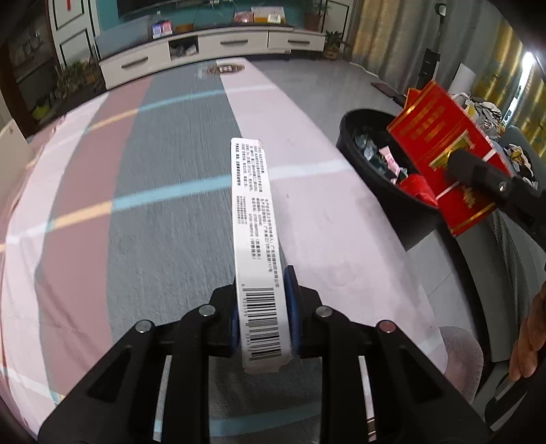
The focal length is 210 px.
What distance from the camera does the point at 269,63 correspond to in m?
1.487

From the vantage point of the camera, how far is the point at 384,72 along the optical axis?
1.528 meters

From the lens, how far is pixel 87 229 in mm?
157

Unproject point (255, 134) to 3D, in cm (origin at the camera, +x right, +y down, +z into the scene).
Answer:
(-1.1, -9.9, 23.4)

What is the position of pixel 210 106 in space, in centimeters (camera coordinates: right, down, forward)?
(-7.9, -16.6, 27.0)

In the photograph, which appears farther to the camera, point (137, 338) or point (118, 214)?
point (118, 214)

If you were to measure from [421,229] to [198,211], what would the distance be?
0.254 metres

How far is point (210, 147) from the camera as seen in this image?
0.219 metres

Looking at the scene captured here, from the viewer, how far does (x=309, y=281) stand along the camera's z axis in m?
0.148

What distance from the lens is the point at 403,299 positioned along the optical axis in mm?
140

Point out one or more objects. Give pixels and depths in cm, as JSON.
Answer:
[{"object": "white box", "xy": [254, 219], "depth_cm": 10.4}]

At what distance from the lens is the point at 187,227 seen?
16.6 centimetres

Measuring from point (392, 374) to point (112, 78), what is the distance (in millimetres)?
2003

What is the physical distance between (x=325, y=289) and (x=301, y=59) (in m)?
2.229

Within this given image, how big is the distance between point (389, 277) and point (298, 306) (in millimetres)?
116

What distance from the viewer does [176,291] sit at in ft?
0.453

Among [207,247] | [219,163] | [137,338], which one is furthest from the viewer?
[219,163]

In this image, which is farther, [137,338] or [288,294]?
[288,294]
